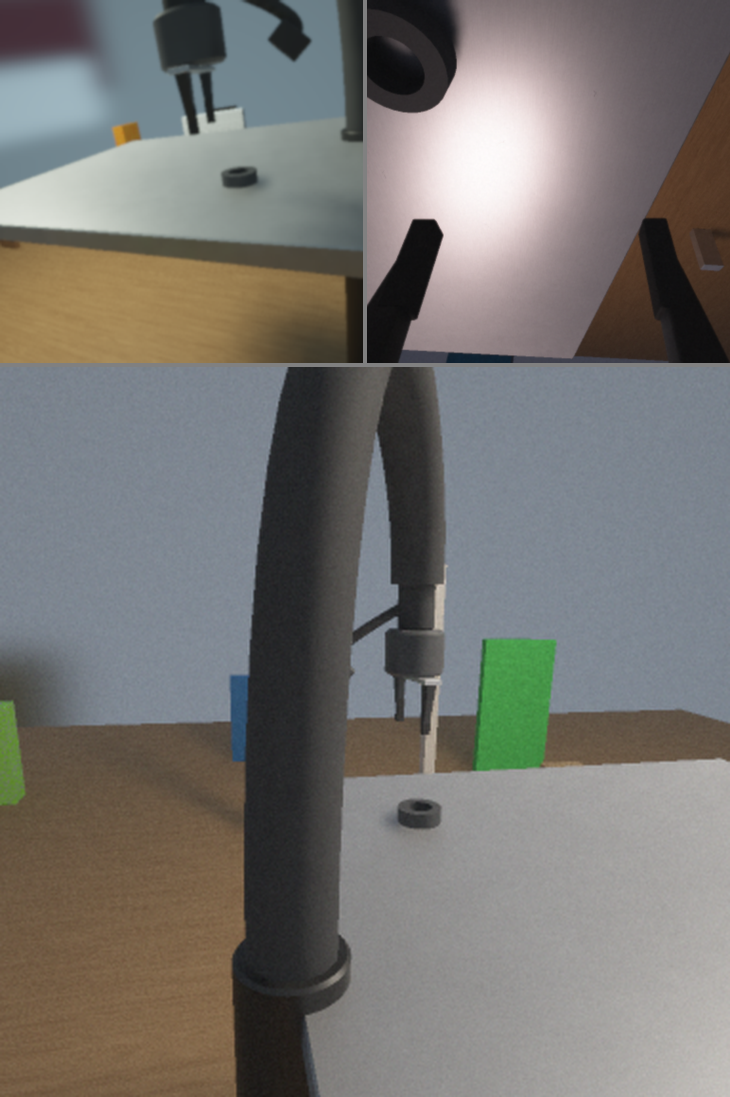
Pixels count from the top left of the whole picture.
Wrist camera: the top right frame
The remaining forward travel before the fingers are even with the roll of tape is 93mm.
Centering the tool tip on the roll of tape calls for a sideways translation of 94mm left.
